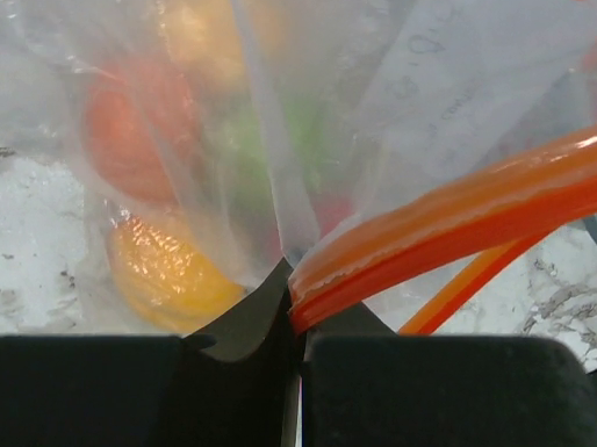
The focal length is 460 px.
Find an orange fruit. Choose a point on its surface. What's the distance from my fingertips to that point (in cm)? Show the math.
Where the fingertips would meet: at (307, 256), depth ~ 14.9 cm
Orange fruit: at (141, 112), depth ~ 30.1 cm
Ahead = object depth - fingertip depth = 30.1 - 14.9 = 15.2 cm
Right of the fingertips ~ -11.8 cm
Down from the fingertips ~ -7.7 cm
Straight-line distance = sqrt(ahead**2 + right**2 + down**2) = sqrt(15.2**2 + (-11.8)**2 + (-7.7)**2) = 20.7 cm
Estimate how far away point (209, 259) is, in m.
0.26
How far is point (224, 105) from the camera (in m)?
0.32
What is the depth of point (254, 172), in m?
0.32
